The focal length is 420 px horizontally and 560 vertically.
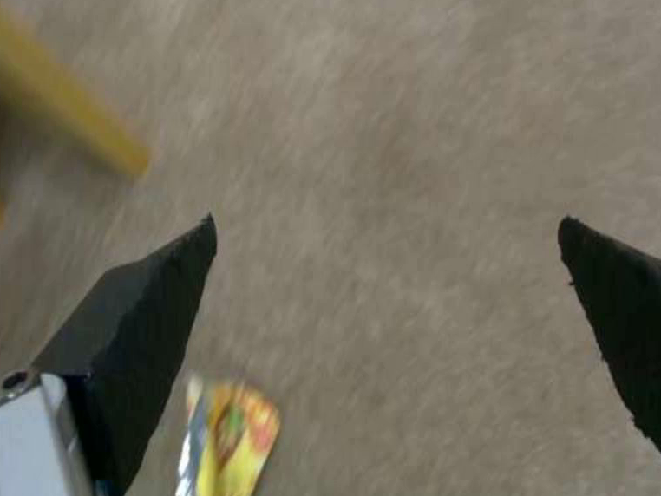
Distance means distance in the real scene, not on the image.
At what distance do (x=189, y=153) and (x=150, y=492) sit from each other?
0.251 m

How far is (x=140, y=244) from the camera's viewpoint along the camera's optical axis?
447mm

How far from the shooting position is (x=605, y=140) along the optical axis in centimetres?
33.7

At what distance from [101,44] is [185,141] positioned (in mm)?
190

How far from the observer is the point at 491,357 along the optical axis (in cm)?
32.1

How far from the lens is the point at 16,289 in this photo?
473 millimetres

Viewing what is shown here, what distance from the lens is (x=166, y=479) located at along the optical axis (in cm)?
37.0

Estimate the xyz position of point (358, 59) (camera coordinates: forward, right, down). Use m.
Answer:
(0.434, 0.029, -0.149)

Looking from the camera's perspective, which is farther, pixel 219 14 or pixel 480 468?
pixel 219 14

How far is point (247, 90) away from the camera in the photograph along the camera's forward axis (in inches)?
18.30

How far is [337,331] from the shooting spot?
362mm

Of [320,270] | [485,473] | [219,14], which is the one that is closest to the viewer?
[485,473]

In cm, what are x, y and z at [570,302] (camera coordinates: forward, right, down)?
(31.4, 18.6, 3.1)

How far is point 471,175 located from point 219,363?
0.259 m

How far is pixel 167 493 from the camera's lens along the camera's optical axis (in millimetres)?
367

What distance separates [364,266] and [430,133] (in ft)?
0.374

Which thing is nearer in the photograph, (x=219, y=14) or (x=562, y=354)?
(x=562, y=354)

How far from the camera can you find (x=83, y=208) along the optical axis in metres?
0.483

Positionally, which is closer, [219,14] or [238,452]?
[238,452]

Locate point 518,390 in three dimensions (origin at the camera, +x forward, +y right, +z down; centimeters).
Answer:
(30.9, 14.1, 8.0)

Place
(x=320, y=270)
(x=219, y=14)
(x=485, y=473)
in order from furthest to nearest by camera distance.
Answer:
(x=219, y=14) → (x=320, y=270) → (x=485, y=473)

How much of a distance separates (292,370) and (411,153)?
183 mm

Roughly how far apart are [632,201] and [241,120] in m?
0.371
